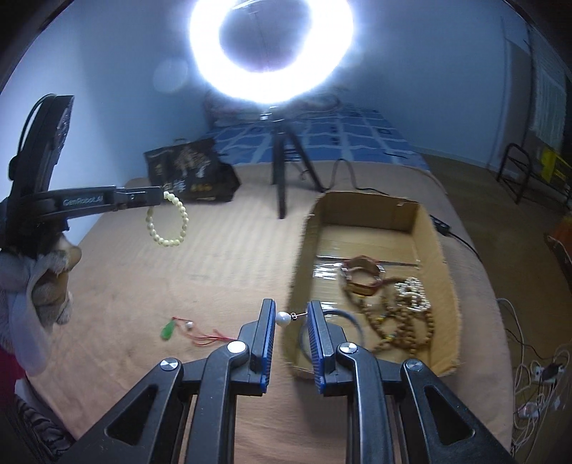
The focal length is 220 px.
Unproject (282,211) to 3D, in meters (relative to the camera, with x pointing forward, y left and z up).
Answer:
(0.409, 0.012, 0.068)

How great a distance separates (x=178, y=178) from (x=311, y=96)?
0.83 metres

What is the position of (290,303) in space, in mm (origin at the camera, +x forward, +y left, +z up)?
(209, -2, -55)

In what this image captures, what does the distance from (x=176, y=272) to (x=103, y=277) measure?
7.90 inches

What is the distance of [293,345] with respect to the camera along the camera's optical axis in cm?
20.7

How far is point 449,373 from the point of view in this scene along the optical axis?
12.9 centimetres

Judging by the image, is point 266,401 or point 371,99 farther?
point 371,99

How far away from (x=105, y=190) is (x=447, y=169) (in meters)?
1.80

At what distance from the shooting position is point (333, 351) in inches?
2.94

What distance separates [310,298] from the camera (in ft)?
0.89

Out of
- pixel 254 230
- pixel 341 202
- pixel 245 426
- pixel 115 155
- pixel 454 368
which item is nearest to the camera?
pixel 454 368

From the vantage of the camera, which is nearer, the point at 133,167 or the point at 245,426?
the point at 245,426

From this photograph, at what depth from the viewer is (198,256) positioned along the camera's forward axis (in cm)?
35.2

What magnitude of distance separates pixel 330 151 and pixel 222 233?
1.505 feet

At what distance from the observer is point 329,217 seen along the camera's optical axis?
358mm

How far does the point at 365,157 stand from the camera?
596 mm

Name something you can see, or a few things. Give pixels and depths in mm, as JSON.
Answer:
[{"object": "tiny pearl earring", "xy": [282, 318], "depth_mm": 120}]

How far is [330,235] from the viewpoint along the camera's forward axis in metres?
0.34
